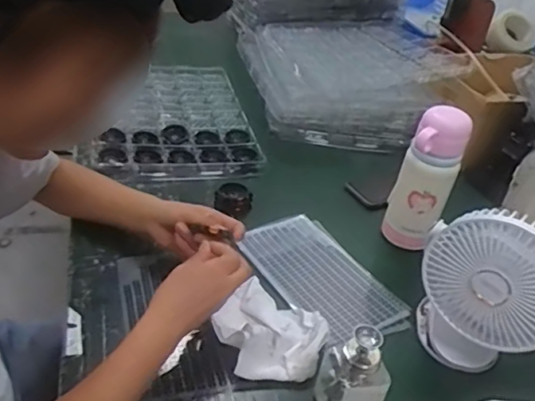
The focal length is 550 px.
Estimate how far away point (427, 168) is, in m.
0.738
